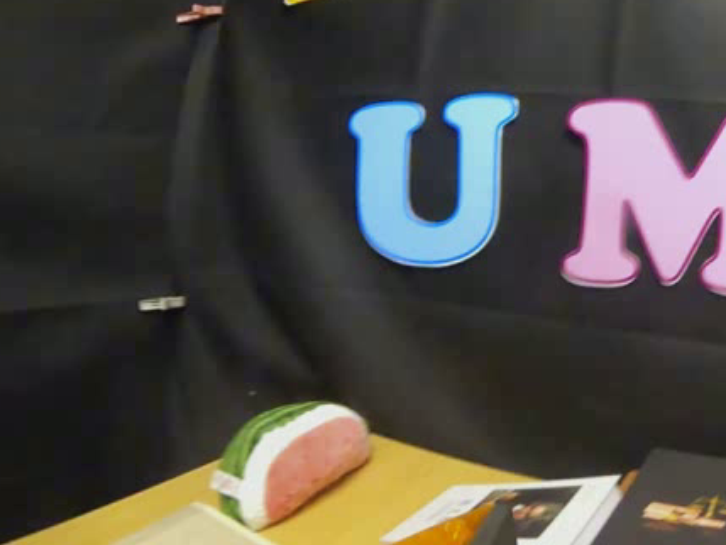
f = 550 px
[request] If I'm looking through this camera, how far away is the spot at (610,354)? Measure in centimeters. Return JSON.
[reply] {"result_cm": 73.7}
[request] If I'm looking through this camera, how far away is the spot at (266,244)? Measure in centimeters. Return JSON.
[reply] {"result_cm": 113.5}
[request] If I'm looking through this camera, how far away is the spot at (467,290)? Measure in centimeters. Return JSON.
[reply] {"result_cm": 87.3}
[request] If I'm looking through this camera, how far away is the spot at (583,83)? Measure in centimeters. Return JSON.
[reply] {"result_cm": 72.1}
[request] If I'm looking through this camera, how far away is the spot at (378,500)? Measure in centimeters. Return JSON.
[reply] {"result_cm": 74.2}
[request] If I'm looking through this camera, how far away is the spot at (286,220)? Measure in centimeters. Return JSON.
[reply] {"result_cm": 107.6}
